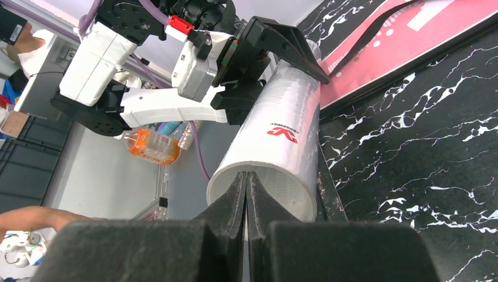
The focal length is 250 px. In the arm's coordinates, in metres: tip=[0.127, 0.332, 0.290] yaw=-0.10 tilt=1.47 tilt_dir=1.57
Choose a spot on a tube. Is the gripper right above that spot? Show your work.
Tube: pixel (285, 147)
Spot straight below the gripper: (246, 177)
Gap right in the image ≈ 0.021 m
Gap up in the image ≈ 0.016 m
Image right, in the arm's axes = (cos(yaw), sin(yaw)) = (cos(-0.10), sin(-0.10)) = (0.995, -0.100)
Image up, in the arm's axes = (-sin(yaw), cos(yaw)) = (0.100, 0.995)
Move = gap right * image right + gap up * image up = 0.021 * (0.995, -0.100) + 0.016 * (0.100, 0.995) = (0.022, 0.014) m
New position = tip + move = (0.127, 0.332) + (0.022, 0.014) = (0.149, 0.346) m
Distance to move = sqrt(0.022^2 + 0.014^2) = 0.026 m
Lined up (within 0.02 m)? 0.026 >= 0.02, so no
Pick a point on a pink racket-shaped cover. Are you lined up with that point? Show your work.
Pink racket-shaped cover: pixel (399, 35)
Spot straight below the gripper: (246, 177)
Gap right in the image ≈ 0.093 m
Gap up in the image ≈ 0.299 m
Image right, in the arm's axes = (cos(yaw), sin(yaw)) = (cos(-0.10), sin(-0.10)) = (0.995, -0.100)
Image up, in the arm's axes = (-sin(yaw), cos(yaw)) = (0.100, 0.995)
Move = gap right * image right + gap up * image up = 0.093 * (0.995, -0.100) + 0.299 * (0.100, 0.995) = (0.122, 0.288) m
New position = tip + move = (0.127, 0.332) + (0.122, 0.288) = (0.249, 0.620) m
Distance to move = sqrt(0.122^2 + 0.288^2) = 0.313 m
Lined up (within 0.02 m)? 0.313 >= 0.02, so no
